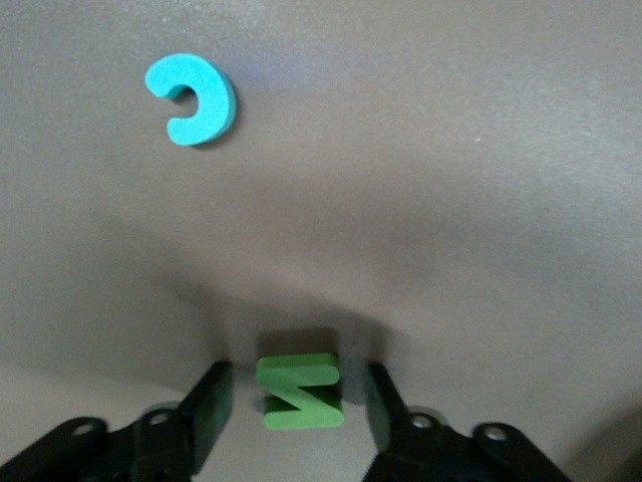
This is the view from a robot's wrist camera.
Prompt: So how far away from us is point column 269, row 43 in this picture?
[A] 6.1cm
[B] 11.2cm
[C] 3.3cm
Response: B

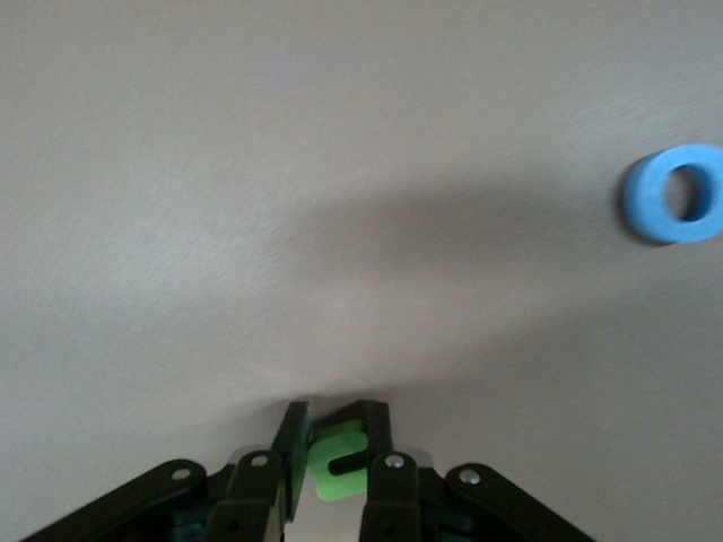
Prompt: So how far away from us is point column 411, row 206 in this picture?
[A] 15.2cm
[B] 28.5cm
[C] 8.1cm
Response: A

